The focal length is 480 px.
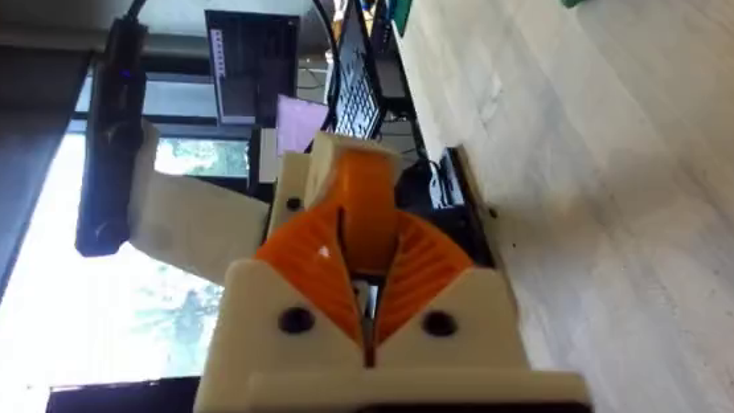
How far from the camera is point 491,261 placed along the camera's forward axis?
411mm

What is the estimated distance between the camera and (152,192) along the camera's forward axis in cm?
24.8

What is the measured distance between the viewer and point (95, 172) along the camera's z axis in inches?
9.13

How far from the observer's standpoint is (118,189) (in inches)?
9.42

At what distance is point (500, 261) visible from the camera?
0.400 metres

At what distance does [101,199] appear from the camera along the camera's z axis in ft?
0.773

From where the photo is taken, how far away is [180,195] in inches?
9.91

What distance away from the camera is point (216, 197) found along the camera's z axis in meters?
0.255
